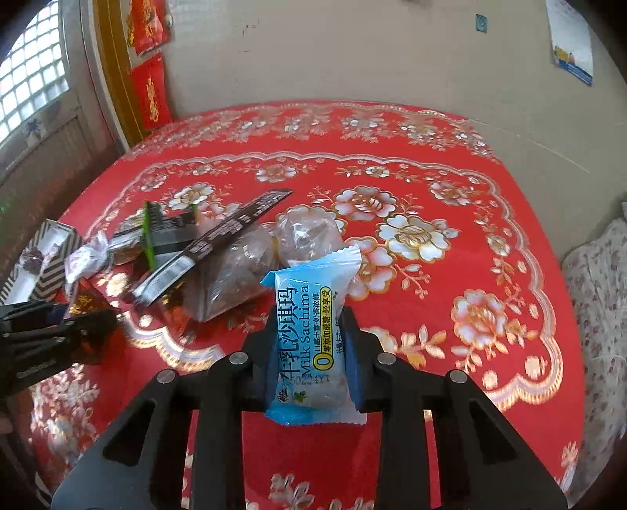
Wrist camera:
camera depth of the surface at (174, 260) (m)	0.123
more remote of the surface at (487, 196) and the surface at (205, 251)	surface at (487, 196)
depth of the surface at (318, 70) (m)	0.447
camera depth of the surface at (374, 270) (m)	0.172
viewer distance to the surface at (339, 399) (m)	0.090
estimated 3D distance, the surface at (487, 196) to the surface at (374, 270) (m)	0.184
